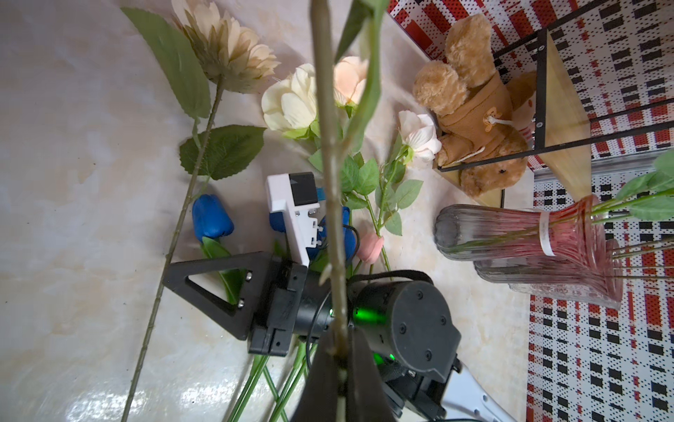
Along the viewing direction, how far away is the point at (139, 291)? Measure in mm. Reply in plain English.
Maybe 210 millimetres.

camera-to-point at (285, 147) minus camera-to-point at (295, 212)? Measure in mm. Reply in plain English.
Around 70 millimetres, I think.

What distance separates the point at (248, 121) from the camera? Measure in mm. Reply in plain English.
It's 272 millimetres away.

Say which is more distant from the camera: the point at (474, 132) or the point at (64, 321). Reply in plain English.
It's the point at (474, 132).

How far into the scene is the point at (112, 236), counting from the camera? Measure in mm. Reply in plain English.
Roughly 203 millimetres.

